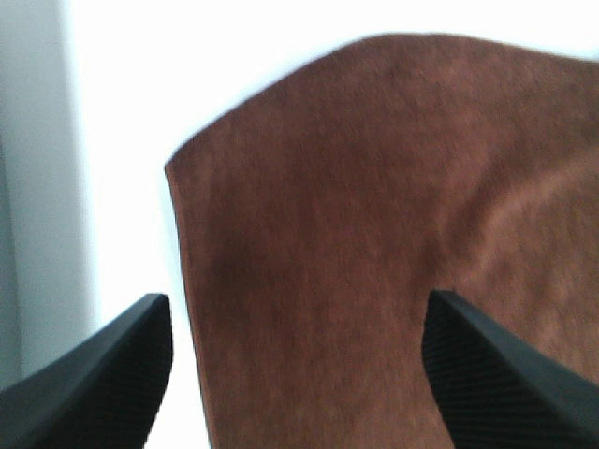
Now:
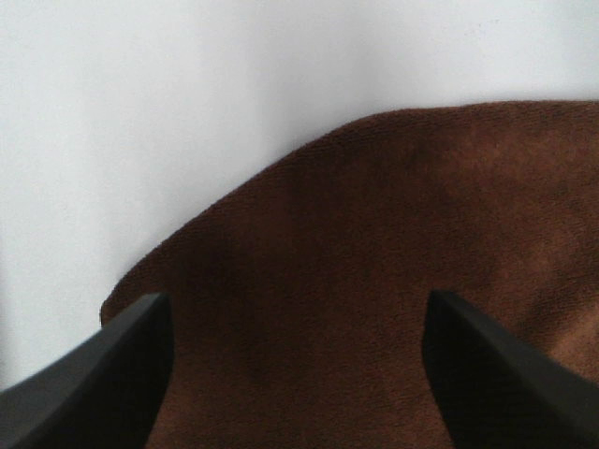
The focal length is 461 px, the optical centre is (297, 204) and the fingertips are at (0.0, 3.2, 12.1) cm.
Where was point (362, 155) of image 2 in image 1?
[355, 69]
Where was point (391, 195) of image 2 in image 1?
[375, 103]
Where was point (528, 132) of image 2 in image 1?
[475, 56]
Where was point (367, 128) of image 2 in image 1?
[359, 48]
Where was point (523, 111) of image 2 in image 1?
[471, 42]
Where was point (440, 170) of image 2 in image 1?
[411, 84]
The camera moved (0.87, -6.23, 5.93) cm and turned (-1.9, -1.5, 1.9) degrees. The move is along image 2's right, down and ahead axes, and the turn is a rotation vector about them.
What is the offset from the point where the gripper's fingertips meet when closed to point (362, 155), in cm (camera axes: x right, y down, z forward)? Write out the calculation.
Same point in image 1: (355, 69)
Lens distortion: small
With the camera's turn undone = (355, 69) rotated by (1.9, 1.5, -1.9) degrees = (363, 50)
Disparity in y = 50 − 155 = -105 px
Pixels from centre = 50 − 204 = -154 px
Depth = (focal length × move down − pixels from centre × move ahead) ÷ disparity = (461 × (-6.23) − (-154) × 5.93) ÷ (-105) = (-2872.03 − (-913.22)) ÷ (-105) = -1958.81 ÷ (-105) = 18.7 cm
Right of the camera = (x − centre x) × depth ÷ focal length = (362 − 297) × 18.7 ÷ 461 = 2.6 cm
Down from the camera = (y − centre y) × depth ÷ focal length = (155 − 204) × 18.7 ÷ 461 = -2.0 cm
From the fingertips = (right, down, depth) − fingertips = (2.6, -2.0, 18.7) − (0.0, 3.2, 12.1) = (2.6, -5.2, 6.6) cm
Is that point where the fingertips would close? no
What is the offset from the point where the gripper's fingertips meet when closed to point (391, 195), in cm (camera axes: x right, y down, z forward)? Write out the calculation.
Same point in image 1: (375, 103)
Lens distortion: small
With the camera's turn undone = (375, 103) rotated by (1.9, 1.5, -1.9) degrees = (384, 84)
Disparity in y = 84 − 195 = -111 px
Pixels from centre = 84 − 204 = -120 px
Depth = (focal length × move down − pixels from centre × move ahead) ÷ disparity = (461 × (-6.23) − (-120) × 5.93) ÷ (-111) = (-2872.03 − (-711.6)) ÷ (-111) = -2160.43 ÷ (-111) = 19.5 cm
Right of the camera = (x − centre x) × depth ÷ focal length = (391 − 297) × 19.5 ÷ 461 = 4.0 cm
Down from the camera = (y − centre y) × depth ÷ focal length = (195 − 204) × 19.5 ÷ 461 = -0.4 cm
From the fingertips = (right, down, depth) − fingertips = (4.0, -0.4, 19.5) − (0.0, 3.2, 12.1) = (4.0, -3.6, 7.4) cm
Is that point where the fingertips would close? no
